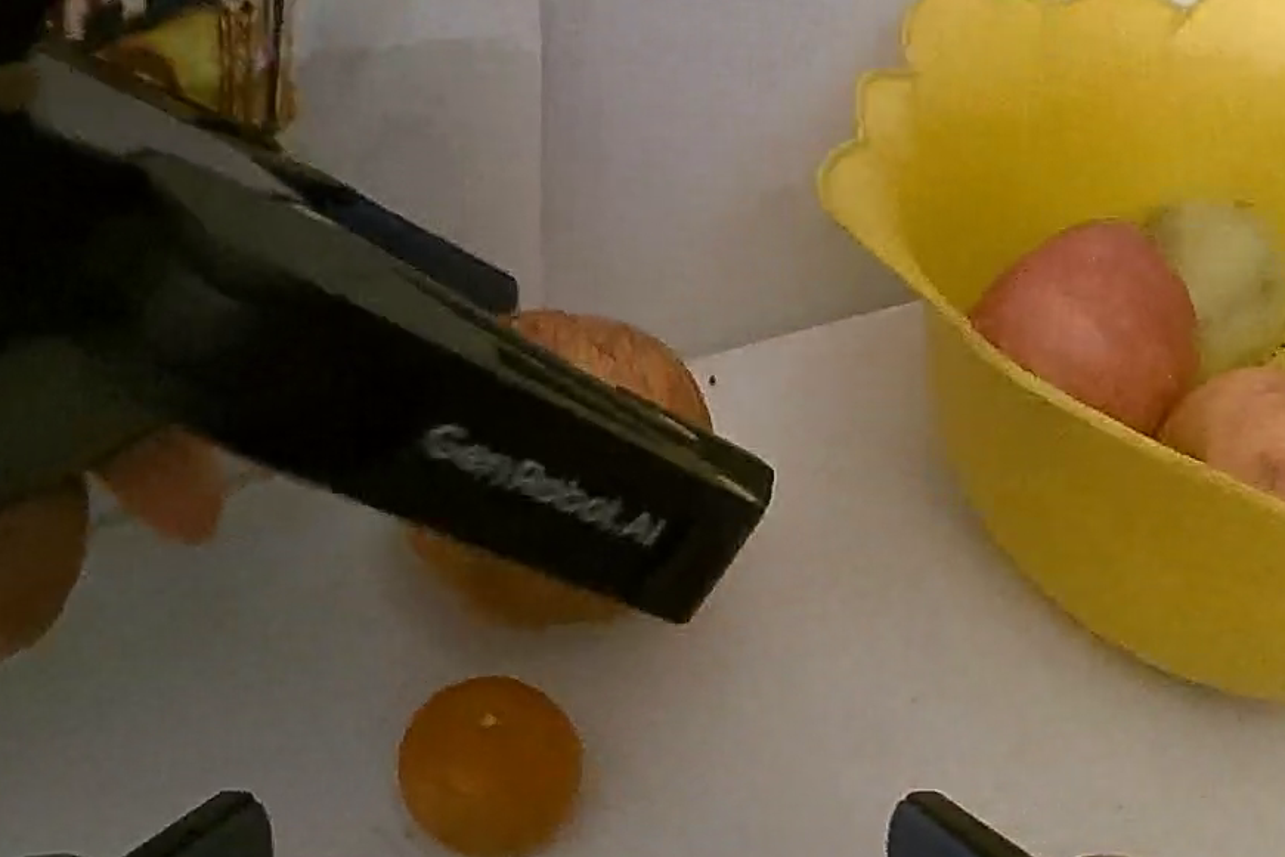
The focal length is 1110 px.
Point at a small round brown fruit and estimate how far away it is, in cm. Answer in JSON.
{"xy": [491, 761], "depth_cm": 16.9}
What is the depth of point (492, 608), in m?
0.20
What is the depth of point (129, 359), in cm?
9.0
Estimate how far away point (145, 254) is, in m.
0.09
